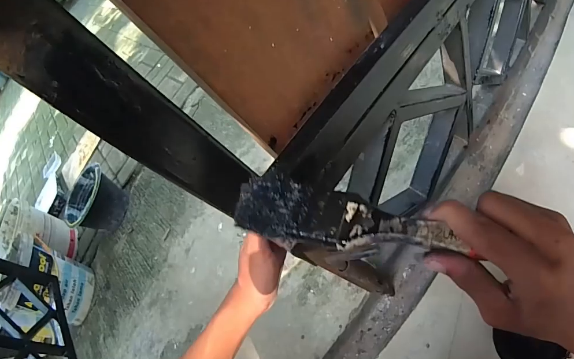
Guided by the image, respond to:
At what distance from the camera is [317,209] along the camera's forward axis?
0.713 ft

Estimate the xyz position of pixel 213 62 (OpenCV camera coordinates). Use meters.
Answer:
(-0.047, -0.073, 0.210)

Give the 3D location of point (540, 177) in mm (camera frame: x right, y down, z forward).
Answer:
(457, -15, 529)

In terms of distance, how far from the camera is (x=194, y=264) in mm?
975

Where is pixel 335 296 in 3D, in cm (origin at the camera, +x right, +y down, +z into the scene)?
(9.3, 22.6, 65.8)

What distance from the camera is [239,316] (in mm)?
343

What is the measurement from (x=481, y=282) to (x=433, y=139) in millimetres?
377

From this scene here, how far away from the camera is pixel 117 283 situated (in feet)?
3.877

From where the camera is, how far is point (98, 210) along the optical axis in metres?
1.259

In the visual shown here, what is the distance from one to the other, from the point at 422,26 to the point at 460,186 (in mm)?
450

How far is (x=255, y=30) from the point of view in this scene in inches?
8.51

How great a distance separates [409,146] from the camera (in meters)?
0.737

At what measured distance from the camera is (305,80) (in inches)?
10.81

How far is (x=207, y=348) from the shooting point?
0.324 metres
